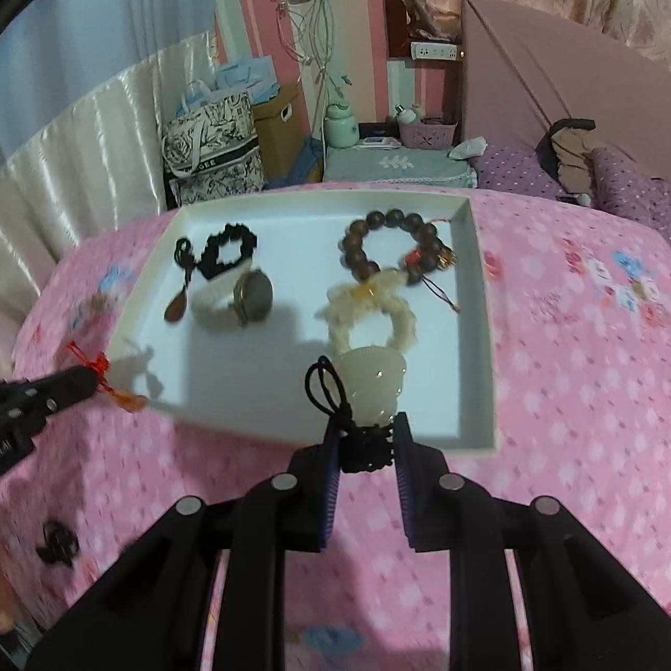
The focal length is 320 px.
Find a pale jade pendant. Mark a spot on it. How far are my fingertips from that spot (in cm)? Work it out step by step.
Where the fingertips would meet: pixel (368, 427), depth ≈ 12.9 cm
Pale jade pendant: pixel (372, 384), depth ≈ 12.6 cm
Ahead = object depth − fingertip depth = 12.6 − 12.9 = -0.3 cm
Right of the fingertips ≈ 0.2 cm
Down from the fingertips ≈ -1.8 cm
Distance = √(ahead² + right² + down²) = √((-0.3)² + 0.2² + (-1.8)²) = 1.8 cm
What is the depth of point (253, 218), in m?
0.328
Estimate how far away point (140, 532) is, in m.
0.180
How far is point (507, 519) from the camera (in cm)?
6.4
